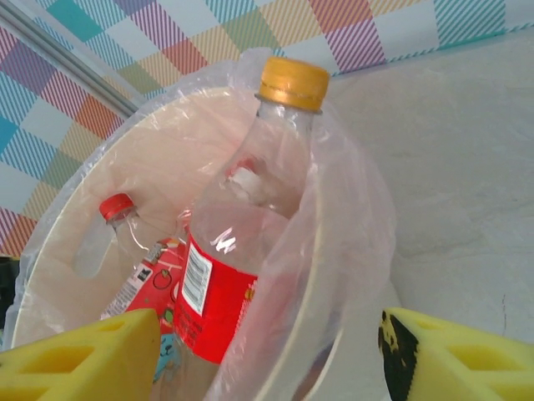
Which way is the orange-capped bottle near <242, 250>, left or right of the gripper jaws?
left
